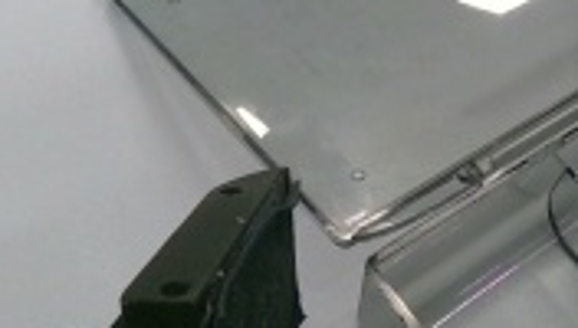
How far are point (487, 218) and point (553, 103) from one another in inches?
1.52

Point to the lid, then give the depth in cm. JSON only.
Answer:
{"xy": [458, 27], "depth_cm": 22.0}

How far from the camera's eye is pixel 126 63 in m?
0.213

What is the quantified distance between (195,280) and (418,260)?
4.30 inches

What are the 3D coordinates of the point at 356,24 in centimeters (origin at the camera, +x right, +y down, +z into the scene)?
(2.1, -4.2, 22.0)

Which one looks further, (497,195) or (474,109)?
(474,109)

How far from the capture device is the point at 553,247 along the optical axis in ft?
0.586

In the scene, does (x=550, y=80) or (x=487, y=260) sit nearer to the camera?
(x=487, y=260)

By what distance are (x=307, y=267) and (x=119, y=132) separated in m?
0.063

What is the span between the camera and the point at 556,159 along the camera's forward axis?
0.184 m

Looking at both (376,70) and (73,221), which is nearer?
(73,221)

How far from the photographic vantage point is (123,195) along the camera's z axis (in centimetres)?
19.2

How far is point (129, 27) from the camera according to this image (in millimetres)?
220

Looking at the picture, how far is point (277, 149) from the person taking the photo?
19.7cm

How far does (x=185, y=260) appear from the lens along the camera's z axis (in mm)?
80

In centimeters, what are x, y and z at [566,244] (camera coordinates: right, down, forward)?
(7.3, 2.1, 17.9)

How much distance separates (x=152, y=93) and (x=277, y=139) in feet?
0.121

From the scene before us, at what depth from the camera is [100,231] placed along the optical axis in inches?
7.36
